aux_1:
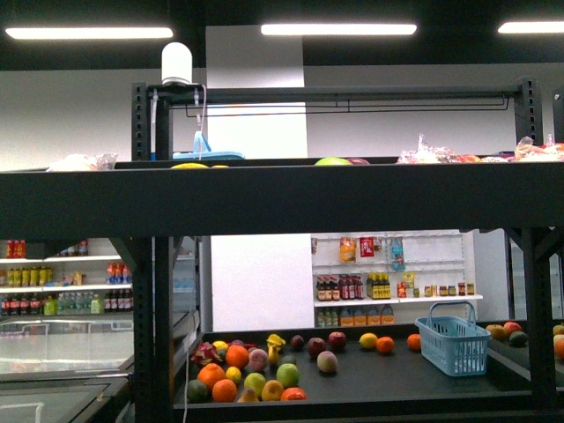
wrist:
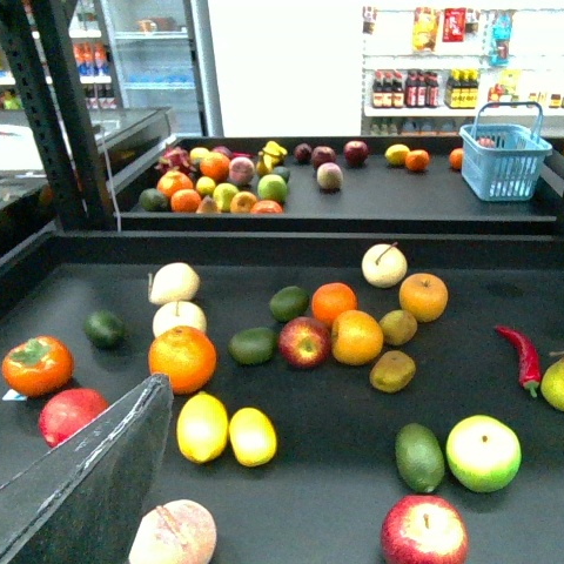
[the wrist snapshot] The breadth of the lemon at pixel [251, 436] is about 2.3 in.
